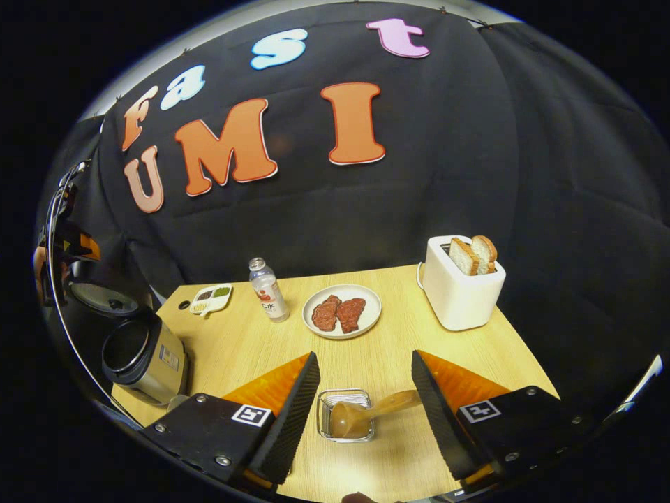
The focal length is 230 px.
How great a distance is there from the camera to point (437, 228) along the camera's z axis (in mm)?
667

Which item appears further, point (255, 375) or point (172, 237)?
point (172, 237)

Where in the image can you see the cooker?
(139,353)

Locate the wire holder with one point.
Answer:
(326,416)

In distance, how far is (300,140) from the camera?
556 mm

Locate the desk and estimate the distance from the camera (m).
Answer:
(400,336), 0.431 m

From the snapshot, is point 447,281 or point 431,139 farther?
point 431,139

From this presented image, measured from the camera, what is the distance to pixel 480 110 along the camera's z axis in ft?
1.48

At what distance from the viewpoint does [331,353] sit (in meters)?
0.42

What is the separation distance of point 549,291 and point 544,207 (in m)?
0.32

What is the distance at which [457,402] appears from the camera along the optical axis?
0.07 meters

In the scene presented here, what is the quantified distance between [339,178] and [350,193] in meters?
0.06

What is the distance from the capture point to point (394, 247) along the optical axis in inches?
27.96

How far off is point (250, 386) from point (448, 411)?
0.10 m

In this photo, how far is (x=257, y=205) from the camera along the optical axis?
2.170 ft

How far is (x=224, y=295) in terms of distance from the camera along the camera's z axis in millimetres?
683

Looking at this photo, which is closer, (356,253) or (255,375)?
(255,375)

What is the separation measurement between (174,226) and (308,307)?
24.70 inches

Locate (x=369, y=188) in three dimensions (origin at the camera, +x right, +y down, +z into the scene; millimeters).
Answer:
(97, -208, 620)

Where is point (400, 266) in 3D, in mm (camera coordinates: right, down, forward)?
(207, 54, 688)
